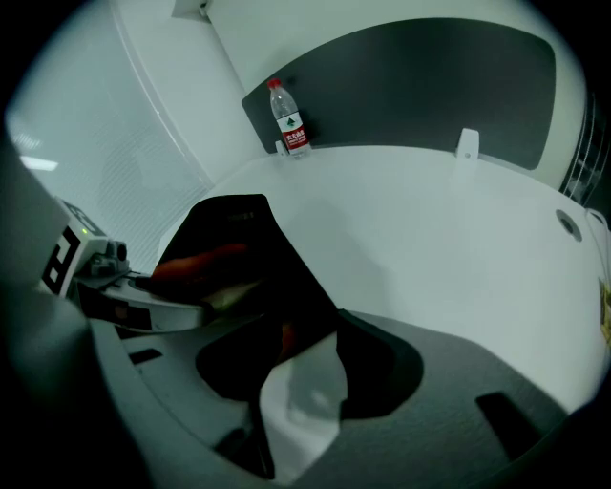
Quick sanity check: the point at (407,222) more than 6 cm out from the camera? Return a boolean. True
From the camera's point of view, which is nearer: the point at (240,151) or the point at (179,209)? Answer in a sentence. The point at (240,151) and the point at (179,209) differ in depth, and the closer of them is the point at (179,209).
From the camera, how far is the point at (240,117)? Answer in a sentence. The range from the camera to the point at (240,117) is 58.4 cm.
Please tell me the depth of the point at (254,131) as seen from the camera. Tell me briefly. The depth of the point at (254,131) is 66.5 cm.
